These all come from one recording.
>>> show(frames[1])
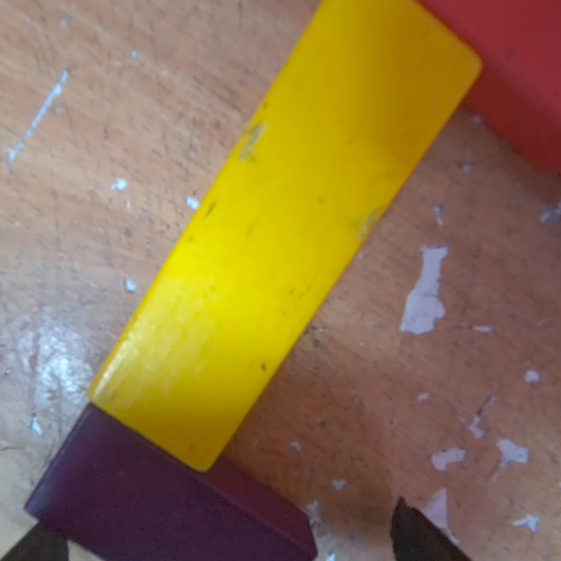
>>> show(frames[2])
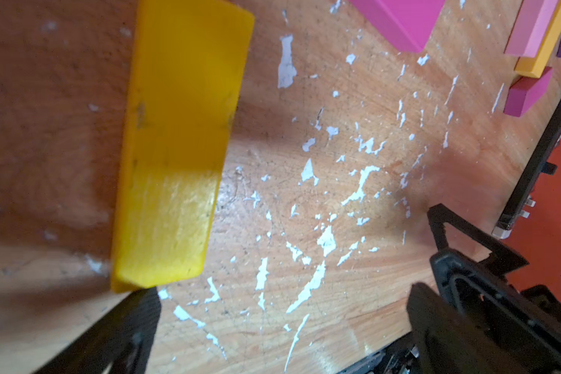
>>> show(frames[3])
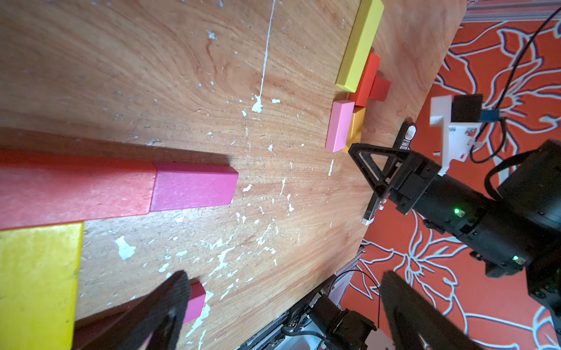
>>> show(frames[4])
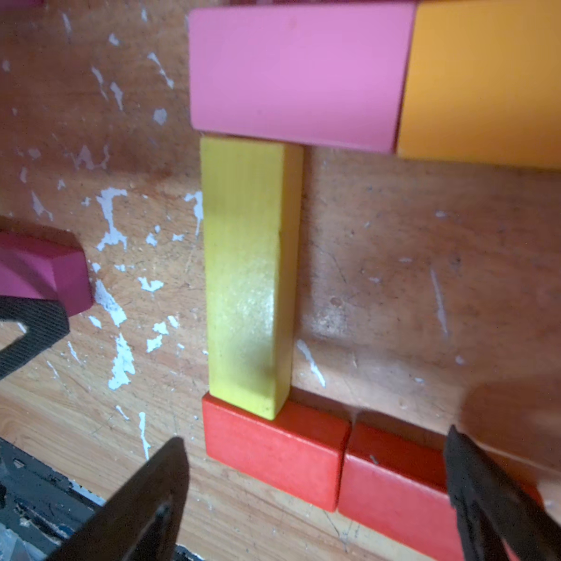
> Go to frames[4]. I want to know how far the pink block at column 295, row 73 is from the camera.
3.2 inches
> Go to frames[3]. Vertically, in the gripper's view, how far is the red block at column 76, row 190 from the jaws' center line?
up: 1.4 inches
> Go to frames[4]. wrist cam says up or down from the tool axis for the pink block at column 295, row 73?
up
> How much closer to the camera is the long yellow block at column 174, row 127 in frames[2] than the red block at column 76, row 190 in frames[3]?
0.9 inches
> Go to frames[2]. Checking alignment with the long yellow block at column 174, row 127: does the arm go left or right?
left
